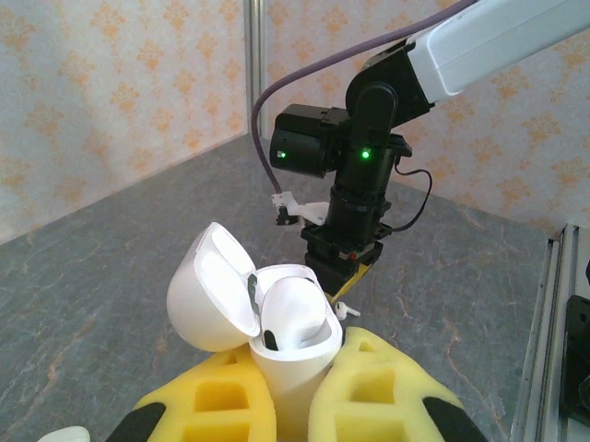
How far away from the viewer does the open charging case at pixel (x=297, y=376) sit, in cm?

7.3 cm

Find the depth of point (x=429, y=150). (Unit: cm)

75.1 cm

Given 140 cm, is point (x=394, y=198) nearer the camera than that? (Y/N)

Y

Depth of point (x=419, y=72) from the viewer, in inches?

11.5 in

